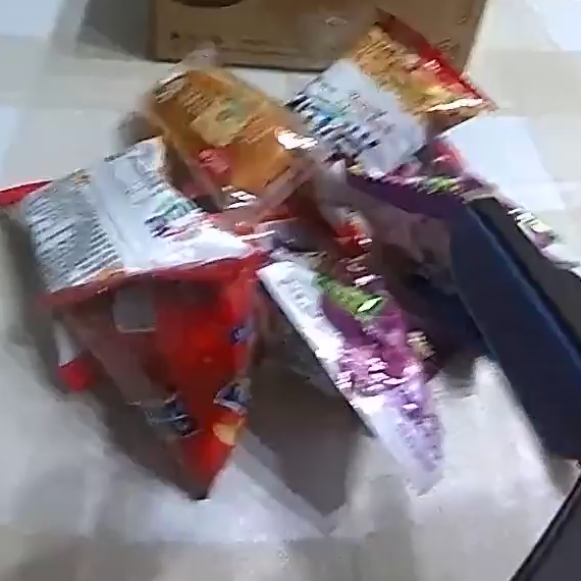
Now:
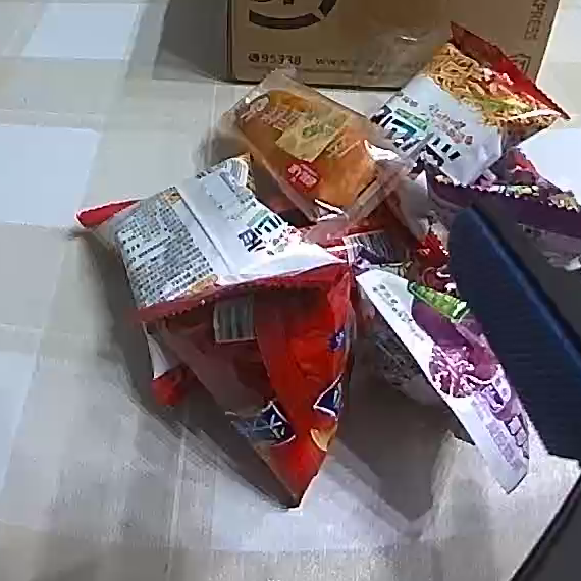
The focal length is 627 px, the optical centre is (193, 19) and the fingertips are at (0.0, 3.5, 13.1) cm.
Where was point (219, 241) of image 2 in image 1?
[125, 227]
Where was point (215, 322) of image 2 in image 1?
[116, 311]
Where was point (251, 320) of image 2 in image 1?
[152, 310]
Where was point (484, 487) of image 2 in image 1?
[400, 485]
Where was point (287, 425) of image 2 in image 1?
[191, 418]
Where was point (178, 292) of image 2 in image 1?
[84, 278]
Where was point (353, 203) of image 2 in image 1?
[264, 191]
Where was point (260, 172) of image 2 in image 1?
[173, 156]
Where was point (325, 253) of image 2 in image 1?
[236, 241]
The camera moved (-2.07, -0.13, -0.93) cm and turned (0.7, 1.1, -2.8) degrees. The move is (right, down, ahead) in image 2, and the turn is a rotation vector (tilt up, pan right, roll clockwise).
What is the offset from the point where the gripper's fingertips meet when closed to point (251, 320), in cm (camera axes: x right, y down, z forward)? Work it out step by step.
In image 1: (152, 310)
Lens distortion: too large to triangulate
Estimated depth ≈ 22.1 cm
Right of the camera ≈ 2.2 cm
Down from the camera ≈ 11.6 cm
From the fingertips = (right, down, depth) − fingertips = (2.2, 11.6, 22.1) − (0.0, 3.5, 13.1) = (2.2, 8.1, 9.0) cm
Would the fingertips close on that exact spot? no
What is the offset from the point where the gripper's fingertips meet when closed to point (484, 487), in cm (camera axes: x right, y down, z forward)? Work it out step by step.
In image 1: (400, 485)
Lens distortion: too large to triangulate
Estimated depth ≈ 18.6 cm
Right of the camera ≈ 12.2 cm
Down from the camera ≈ 19.7 cm
From the fingertips = (right, down, depth) − fingertips = (12.2, 19.7, 18.6) − (0.0, 3.5, 13.1) = (12.2, 16.2, 5.5) cm
Would the fingertips close on that exact spot? no
